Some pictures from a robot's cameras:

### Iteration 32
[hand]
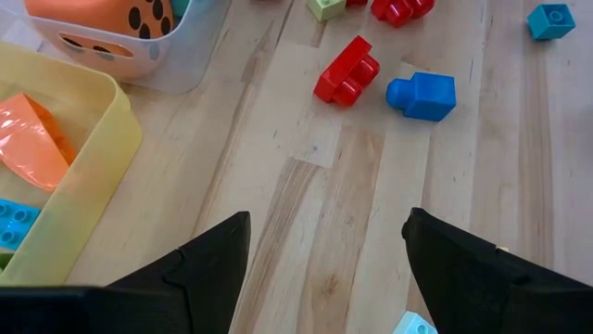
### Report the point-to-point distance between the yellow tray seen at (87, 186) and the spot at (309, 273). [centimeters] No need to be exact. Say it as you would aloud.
Eighteen centimetres

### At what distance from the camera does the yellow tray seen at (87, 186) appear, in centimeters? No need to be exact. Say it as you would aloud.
Twenty-two centimetres

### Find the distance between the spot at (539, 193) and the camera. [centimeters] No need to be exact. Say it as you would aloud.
Twenty-eight centimetres

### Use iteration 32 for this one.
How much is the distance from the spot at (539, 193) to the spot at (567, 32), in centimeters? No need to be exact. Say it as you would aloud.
Nineteen centimetres

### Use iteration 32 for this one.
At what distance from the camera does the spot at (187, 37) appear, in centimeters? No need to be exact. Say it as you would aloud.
Thirty-one centimetres


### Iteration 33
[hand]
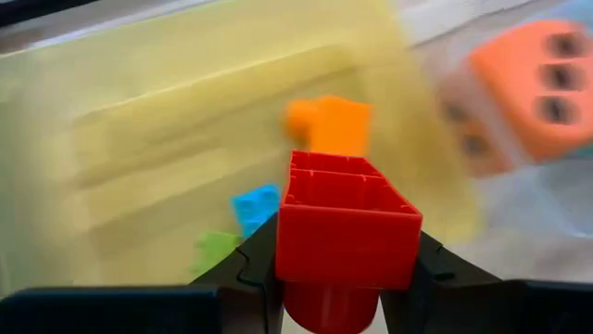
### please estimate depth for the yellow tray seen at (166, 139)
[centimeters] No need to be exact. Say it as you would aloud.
Twenty-three centimetres

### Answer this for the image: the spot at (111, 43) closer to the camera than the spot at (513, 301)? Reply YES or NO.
NO

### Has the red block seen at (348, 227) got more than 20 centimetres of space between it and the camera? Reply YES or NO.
NO

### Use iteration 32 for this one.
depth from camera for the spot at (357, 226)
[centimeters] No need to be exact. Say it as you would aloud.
Twenty-six centimetres

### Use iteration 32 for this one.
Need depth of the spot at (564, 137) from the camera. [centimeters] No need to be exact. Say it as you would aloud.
Thirty centimetres

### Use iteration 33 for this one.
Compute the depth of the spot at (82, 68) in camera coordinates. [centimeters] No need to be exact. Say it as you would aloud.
Twenty-four centimetres

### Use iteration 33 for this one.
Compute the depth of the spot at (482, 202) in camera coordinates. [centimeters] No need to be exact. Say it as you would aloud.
Twenty-four centimetres

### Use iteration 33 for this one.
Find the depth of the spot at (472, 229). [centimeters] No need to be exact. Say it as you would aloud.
Twenty-four centimetres

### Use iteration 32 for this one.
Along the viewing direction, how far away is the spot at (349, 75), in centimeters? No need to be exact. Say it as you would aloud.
Twenty-eight centimetres

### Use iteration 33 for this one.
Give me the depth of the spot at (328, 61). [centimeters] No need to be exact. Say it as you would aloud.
Twenty-six centimetres

